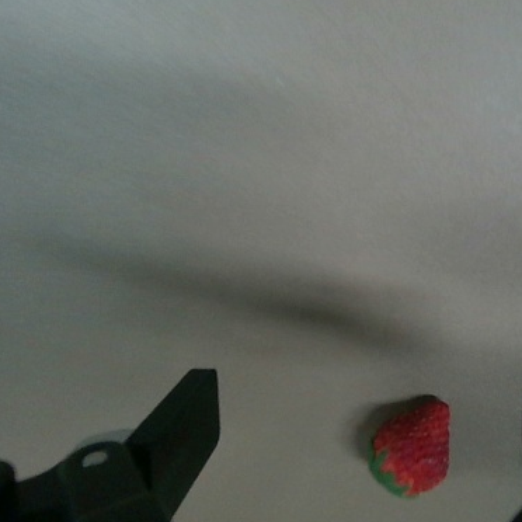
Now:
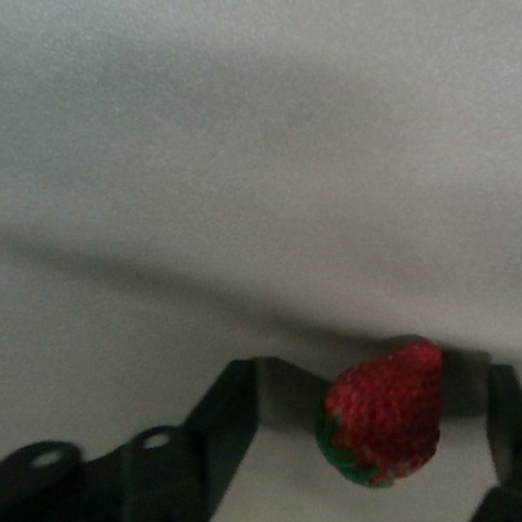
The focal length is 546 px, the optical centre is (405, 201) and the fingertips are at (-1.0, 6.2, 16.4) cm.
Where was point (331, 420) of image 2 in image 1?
[380, 454]
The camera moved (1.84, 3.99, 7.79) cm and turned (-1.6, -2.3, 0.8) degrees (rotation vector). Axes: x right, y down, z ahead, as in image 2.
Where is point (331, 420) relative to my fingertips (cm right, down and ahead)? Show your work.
In image 1: (380, 454)
Lens distortion: small
Without the rotation = (380, 454) rotated by (1.6, 2.3, -0.8) degrees = (405, 436)
Parallax in x = 405 - 331 = 74 px
Pixels from centre = 405 - 405 = 0 px
Depth = (focal length × move right - pixels from centre × move ahead) / parallax = (546 × 1.84 - 0 × 7.79) / 74 = (1004.64 - 0) / 74 = 1004.64 / 74 = 13.6 cm
Right of the camera = (x - centre x) × depth / focal length = (331 - 405) × 13.6 / 546 = -1.8 cm
Down from the camera = (y - centre y) × depth / focal length = (420 - 201) × 13.6 / 546 = 5.5 cm
From the fingertips = (right, down, depth) - fingertips = (-1.8, 5.5, 13.6) - (-1.0, 6.2, 16.4) = (-0.8, -0.7, -2.8) cm
Would the fingertips close on that exact spot? maybe
